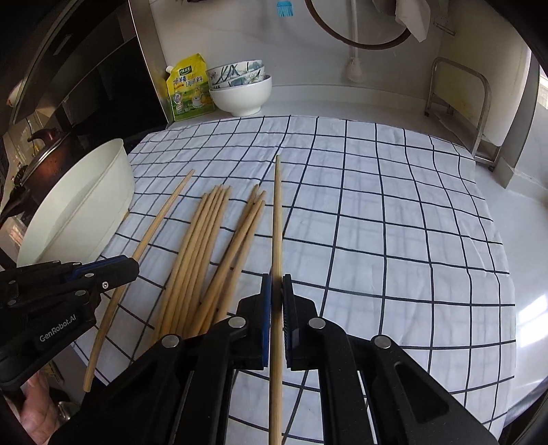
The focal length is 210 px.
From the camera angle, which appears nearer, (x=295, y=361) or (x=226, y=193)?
(x=295, y=361)

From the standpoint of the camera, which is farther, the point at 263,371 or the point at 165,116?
the point at 165,116

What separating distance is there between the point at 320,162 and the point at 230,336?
0.24 metres

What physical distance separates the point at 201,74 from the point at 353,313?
0.58 meters

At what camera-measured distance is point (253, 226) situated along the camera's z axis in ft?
0.66

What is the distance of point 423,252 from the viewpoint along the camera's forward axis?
16.0 centimetres

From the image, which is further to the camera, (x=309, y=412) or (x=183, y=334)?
(x=183, y=334)

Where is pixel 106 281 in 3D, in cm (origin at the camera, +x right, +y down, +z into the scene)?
(-11.6, 3.3, 10.7)

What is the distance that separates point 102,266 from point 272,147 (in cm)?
26.5

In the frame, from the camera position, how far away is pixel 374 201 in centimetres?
20.5

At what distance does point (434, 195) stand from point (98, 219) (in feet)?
1.33

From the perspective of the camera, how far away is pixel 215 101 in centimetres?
36.1

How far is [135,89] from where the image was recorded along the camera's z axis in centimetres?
36.3

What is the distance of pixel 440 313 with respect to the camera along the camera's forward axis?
0.405 feet

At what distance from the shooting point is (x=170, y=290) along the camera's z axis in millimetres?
163

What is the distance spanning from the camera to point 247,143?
1.016ft

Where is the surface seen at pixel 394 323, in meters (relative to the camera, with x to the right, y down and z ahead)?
(0.090, 0.068, 0.130)
